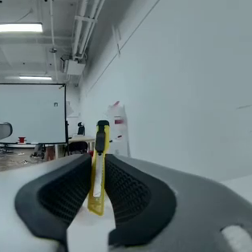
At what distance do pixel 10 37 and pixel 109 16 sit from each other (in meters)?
2.618

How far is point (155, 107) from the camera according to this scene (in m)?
1.113

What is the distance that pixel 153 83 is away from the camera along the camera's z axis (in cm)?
108.4

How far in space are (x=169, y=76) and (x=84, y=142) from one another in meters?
1.815

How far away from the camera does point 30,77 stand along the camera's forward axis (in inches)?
124.26

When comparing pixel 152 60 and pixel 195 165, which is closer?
pixel 195 165

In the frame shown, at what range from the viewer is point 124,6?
1.214m

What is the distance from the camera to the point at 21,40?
1.798m

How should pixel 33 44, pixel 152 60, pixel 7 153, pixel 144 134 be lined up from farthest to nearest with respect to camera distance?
1. pixel 7 153
2. pixel 33 44
3. pixel 144 134
4. pixel 152 60

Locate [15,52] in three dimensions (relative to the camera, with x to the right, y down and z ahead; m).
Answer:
(-3.279, -2.075, 2.211)

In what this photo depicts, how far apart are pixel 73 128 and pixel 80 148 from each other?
2.846 m

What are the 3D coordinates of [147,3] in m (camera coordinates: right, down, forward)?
(0.304, -1.215, 0.863)

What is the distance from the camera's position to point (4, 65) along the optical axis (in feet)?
8.375

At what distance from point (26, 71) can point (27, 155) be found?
3.129 m

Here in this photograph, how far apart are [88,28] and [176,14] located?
1.548m

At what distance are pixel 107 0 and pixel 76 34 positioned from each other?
3.242 ft

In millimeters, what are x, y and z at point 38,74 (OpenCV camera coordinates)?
(-3369, -1910, 3609)

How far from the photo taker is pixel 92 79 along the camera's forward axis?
9.270ft

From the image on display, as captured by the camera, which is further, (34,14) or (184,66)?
(34,14)

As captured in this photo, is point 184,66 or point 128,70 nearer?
point 184,66

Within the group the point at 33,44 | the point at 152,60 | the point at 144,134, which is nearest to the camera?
the point at 152,60

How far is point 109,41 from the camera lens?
1.773 metres

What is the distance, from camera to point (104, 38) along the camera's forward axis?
1.955 m
